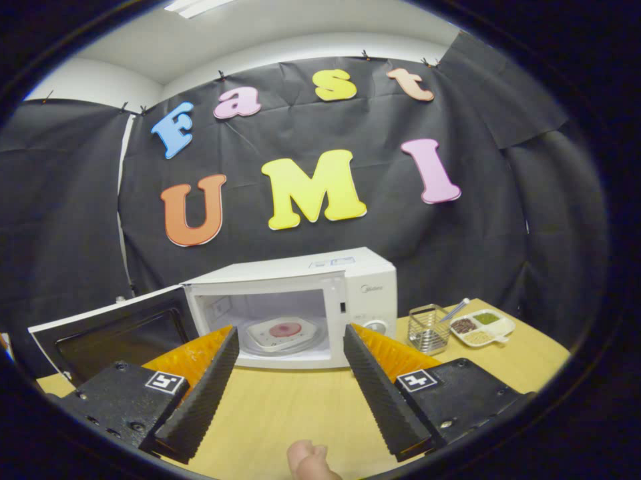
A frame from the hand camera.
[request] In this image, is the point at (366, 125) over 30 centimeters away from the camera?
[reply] Yes
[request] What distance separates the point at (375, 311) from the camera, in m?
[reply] 0.315 meters
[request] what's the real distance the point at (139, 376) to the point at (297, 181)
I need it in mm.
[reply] 752 millimeters
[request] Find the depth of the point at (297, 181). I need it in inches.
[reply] 28.9 inches
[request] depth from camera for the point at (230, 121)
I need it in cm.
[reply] 75.1 centimeters
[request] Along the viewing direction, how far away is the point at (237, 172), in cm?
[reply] 74.6 centimeters
